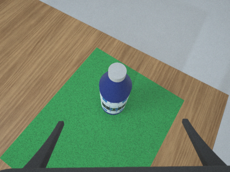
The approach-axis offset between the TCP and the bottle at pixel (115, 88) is 6 inches.
